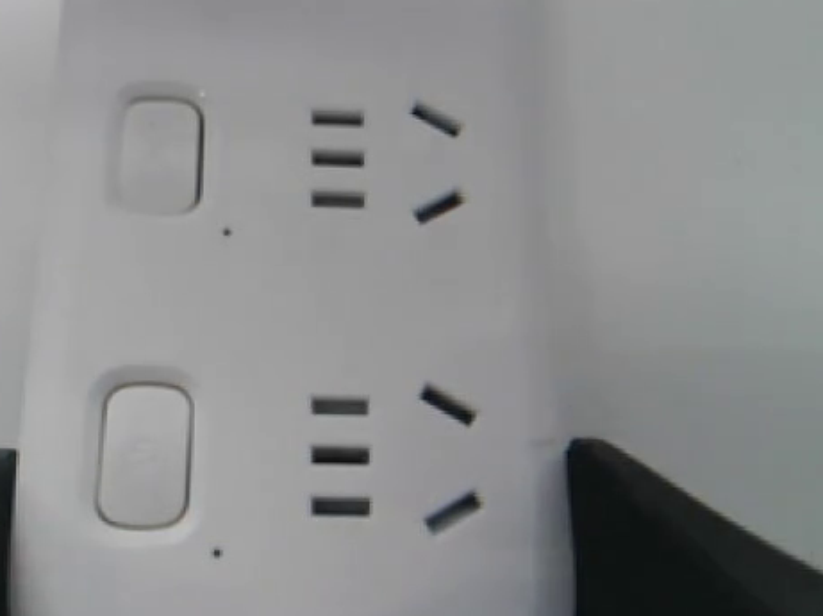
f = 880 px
If this image were shown on a transparent display and viewed from its front, is the power strip to the right or left of the switch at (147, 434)?
right
If the image were rotated 90 degrees counterclockwise, would the power strip be below or above the switch?
above
With a dark bar growing down from the image's top, would the switch stay uncovered longer than the power strip?
no
